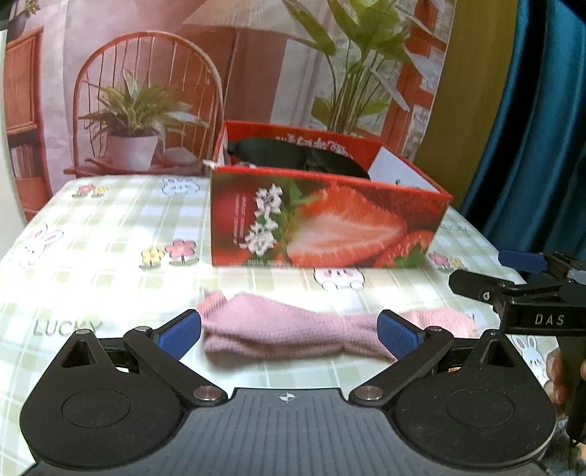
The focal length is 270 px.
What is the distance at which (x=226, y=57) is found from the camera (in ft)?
1.511

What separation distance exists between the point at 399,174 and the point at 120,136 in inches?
23.95

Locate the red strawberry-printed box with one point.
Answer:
(322, 223)

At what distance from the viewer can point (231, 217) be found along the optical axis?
11.33 inches

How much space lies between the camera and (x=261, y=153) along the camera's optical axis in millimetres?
359

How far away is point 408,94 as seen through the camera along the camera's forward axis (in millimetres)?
551

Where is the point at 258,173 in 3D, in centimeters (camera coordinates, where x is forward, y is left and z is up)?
(26.1, 2.8, 7.2)

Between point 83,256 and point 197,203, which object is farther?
point 197,203

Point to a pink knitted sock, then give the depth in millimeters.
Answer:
[289,331], 239 millimeters

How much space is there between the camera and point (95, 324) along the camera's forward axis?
223 mm

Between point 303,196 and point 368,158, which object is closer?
point 303,196

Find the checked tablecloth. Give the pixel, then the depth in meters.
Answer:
[110, 227], 0.348 meters

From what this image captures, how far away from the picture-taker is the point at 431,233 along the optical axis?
0.349 meters

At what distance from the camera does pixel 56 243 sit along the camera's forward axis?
29.5cm

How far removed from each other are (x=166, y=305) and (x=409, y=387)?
0.864 ft

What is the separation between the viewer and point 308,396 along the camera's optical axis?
0.060 meters

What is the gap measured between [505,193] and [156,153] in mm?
975

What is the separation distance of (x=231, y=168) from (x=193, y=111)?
1.248 feet

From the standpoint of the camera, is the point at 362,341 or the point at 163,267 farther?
the point at 163,267

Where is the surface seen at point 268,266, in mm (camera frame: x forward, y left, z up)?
(339, 22, -23)
